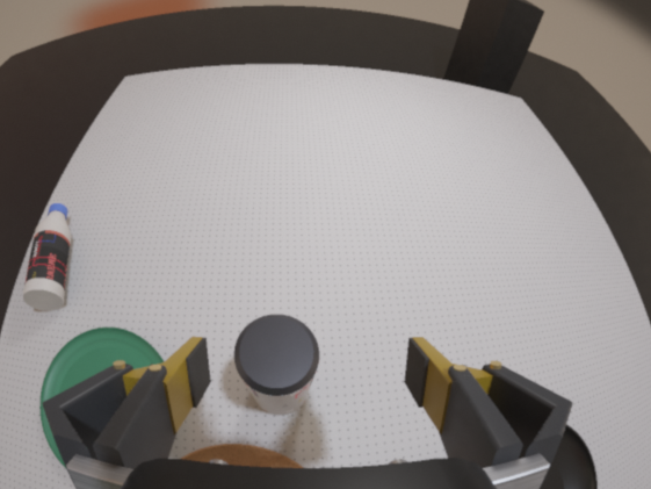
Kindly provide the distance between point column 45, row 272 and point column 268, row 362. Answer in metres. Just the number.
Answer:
0.303
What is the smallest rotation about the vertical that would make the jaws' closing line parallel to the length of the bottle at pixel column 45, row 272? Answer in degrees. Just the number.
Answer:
74
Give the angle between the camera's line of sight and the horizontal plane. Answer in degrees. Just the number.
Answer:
55
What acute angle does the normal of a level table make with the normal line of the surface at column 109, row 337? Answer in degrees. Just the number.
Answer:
21
